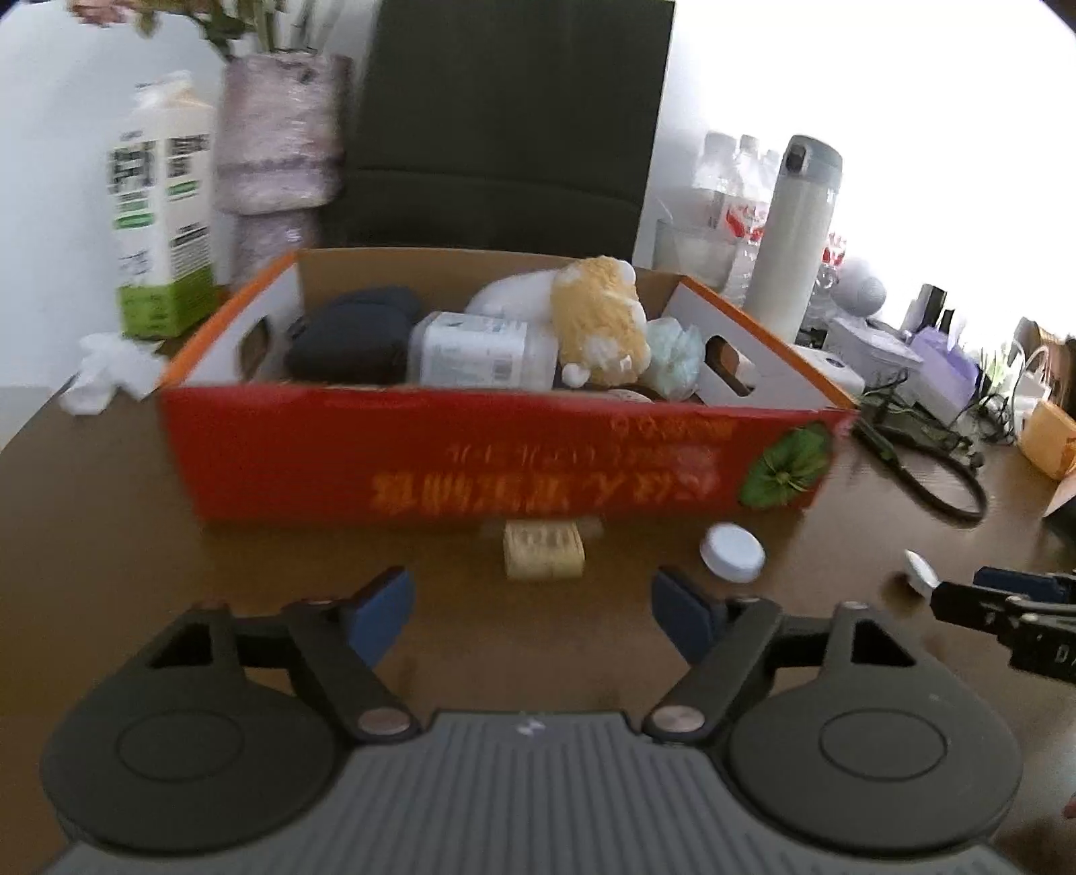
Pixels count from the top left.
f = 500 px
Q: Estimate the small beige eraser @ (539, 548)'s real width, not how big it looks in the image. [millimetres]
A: I'd say 33 millimetres.
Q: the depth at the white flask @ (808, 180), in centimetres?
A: I'd say 36.0 centimetres.
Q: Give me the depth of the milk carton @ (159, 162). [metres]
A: About 0.257 metres.
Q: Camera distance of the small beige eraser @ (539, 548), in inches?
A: The depth is 8.1 inches.
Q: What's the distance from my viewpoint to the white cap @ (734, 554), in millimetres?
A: Around 218 millimetres.
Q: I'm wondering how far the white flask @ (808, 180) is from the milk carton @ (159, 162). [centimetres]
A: Around 55.0 centimetres.
